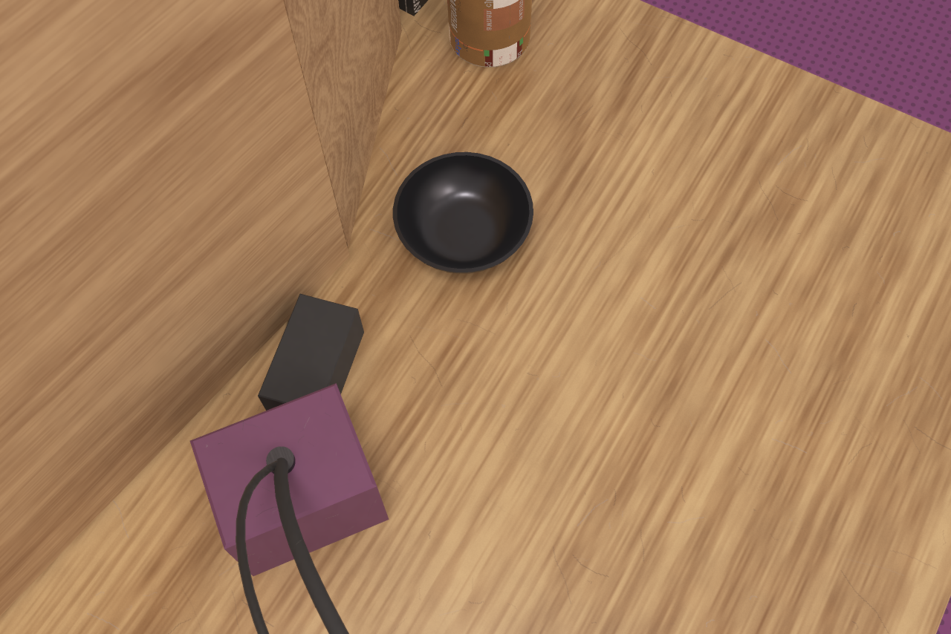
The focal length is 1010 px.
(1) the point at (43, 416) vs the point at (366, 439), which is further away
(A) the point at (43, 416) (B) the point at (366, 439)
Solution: B
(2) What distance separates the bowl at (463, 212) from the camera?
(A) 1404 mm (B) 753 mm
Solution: B
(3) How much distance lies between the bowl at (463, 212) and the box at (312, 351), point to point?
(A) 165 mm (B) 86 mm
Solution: A
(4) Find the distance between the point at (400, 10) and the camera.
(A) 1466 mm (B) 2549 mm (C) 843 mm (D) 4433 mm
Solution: C
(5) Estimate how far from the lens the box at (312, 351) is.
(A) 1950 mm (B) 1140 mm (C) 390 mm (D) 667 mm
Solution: D
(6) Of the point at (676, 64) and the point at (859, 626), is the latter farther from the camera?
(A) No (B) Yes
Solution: A
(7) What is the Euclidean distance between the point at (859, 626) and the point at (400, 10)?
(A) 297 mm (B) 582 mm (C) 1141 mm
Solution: B
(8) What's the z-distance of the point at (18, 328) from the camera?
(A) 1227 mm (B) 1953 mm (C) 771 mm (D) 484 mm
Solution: D
